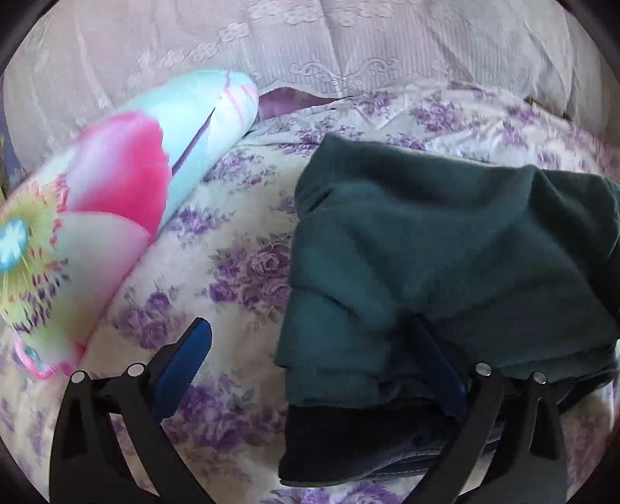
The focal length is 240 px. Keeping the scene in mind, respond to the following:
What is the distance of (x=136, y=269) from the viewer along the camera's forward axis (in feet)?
0.478

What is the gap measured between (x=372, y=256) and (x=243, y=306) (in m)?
0.080

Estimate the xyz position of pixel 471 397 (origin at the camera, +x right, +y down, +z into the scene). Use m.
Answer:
(0.051, 0.045, 0.052)

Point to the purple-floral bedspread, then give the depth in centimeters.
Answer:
(233, 271), 15.4 centimeters

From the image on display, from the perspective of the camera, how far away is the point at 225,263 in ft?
0.526

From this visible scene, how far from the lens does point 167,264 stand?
0.159 meters

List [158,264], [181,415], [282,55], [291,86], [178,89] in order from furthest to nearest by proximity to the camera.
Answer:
[291,86] > [282,55] > [178,89] > [158,264] > [181,415]

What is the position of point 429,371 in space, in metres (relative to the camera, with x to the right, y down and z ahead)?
(0.047, 0.045, 0.076)

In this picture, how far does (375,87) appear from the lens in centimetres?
28.6

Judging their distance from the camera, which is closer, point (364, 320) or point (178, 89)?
point (364, 320)

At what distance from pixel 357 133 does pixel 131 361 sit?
306 mm

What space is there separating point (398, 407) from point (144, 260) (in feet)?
0.627

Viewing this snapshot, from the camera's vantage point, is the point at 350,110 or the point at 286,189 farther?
the point at 350,110

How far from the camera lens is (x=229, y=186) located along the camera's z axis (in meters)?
0.229

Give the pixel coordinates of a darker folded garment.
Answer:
[349, 446]

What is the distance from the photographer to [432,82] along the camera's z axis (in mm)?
238

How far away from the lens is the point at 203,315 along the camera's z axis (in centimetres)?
13.1

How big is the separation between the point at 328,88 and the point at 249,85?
124 mm

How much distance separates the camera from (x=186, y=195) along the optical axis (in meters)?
0.214
